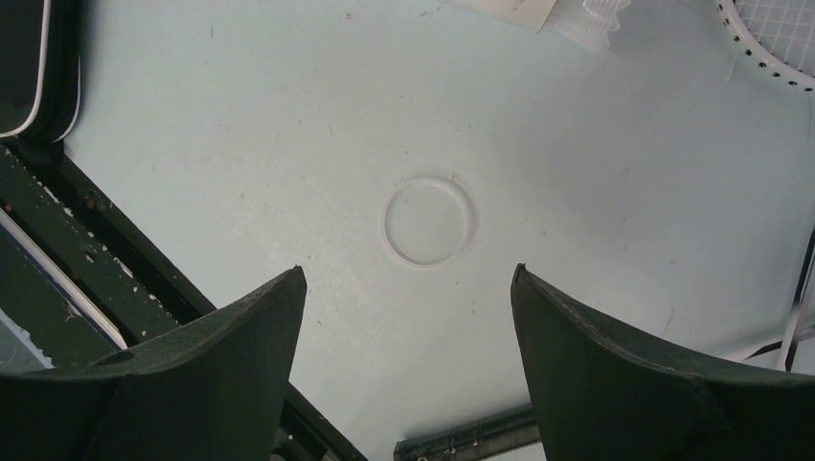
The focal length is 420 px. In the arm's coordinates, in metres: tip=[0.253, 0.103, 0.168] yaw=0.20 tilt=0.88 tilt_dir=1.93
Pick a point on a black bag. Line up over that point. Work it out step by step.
Black bag: pixel (37, 21)
Spot straight below the gripper: (447, 247)
Offset right in the image: about -0.317 m
Offset up in the image: about 0.174 m
Image right, in the arm's axes = (cos(yaw), sin(yaw)) = (cos(0.20), sin(0.20)) = (0.980, 0.199)
Image up, in the arm's axes = (-sin(yaw), cos(yaw)) = (-0.199, 0.980)
Move = offset right * image right + offset up * image up = -0.317 * (0.980, 0.199) + 0.174 * (-0.199, 0.980) = (-0.345, 0.107) m
Target = tip + move = (0.253, 0.103) + (-0.345, 0.107) = (-0.092, 0.210) m
Length of the move = sqrt((-0.345)^2 + 0.107^2) = 0.361 m
Lined up before the move (within 0.02 m)? 0.361 >= 0.02, so no
